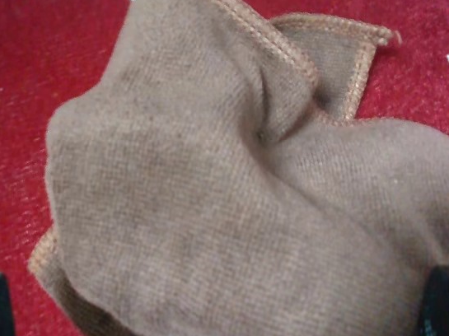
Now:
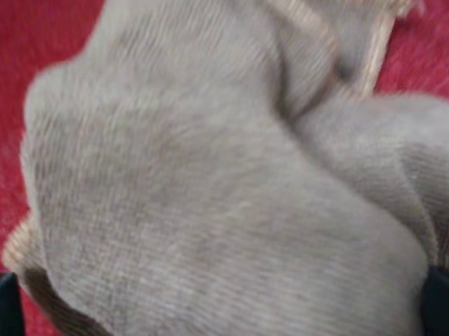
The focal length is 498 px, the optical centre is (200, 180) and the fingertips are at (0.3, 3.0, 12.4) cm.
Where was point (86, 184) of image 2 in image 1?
[93, 196]
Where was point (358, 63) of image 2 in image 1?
[343, 87]
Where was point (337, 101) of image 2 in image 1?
[316, 126]
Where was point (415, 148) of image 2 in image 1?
[381, 165]
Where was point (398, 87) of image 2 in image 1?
[379, 109]
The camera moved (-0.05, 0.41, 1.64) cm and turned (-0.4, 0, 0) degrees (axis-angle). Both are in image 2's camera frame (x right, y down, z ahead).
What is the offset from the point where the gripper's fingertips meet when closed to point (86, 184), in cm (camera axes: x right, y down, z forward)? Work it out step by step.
Same point in image 1: (93, 196)
Lens distortion: small
Without the rotation = (93, 196) rotated by (0.4, 0, 0) degrees = (93, 193)
Parallax in y = 193 − 184 = 9 px, too small to triangulate
Estimated depth ≈ 12.2 cm
Right of the camera = (x − centre x) × depth ÷ focal length = (86 − 200) × 12.2 ÷ 498 = -2.8 cm
Down from the camera = (y − centre y) × depth ÷ focal length = (184 − 180) × 12.2 ÷ 498 = 0.1 cm
From the fingertips = (right, down, depth) − fingertips = (-2.8, 0.1, 12.2) − (0.3, 3.0, 12.4) = (-3.1, -2.9, -0.2) cm
Between the fingers? no
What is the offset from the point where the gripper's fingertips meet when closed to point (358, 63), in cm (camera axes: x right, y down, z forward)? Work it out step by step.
Same point in image 1: (343, 87)
Lens distortion: small
Without the rotation = (343, 87) rotated by (0.4, 0, 0) degrees = (343, 83)
Parallax in y = 83 − 63 = 20 px
Pixels from centre = 83 − 180 = -97 px
Depth = (focal length × move down − pixels from centre × move ahead) ÷ parallax = (498 × 0.41 − (-97) × 1.64) ÷ 20 = (204.18 − (-159.08)) ÷ 20 = 363.26 ÷ 20 = 18.2 cm
Right of the camera = (x − centre x) × depth ÷ focal length = (358 − 200) × 18.2 ÷ 498 = 5.8 cm
Down from the camera = (y − centre y) × depth ÷ focal length = (63 − 180) × 18.2 ÷ 498 = -4.3 cm
From the fingertips = (right, down, depth) − fingertips = (5.8, -4.3, 18.2) − (0.3, 3.0, 12.4) = (5.5, -7.3, 5.8) cm
Between the fingers? no
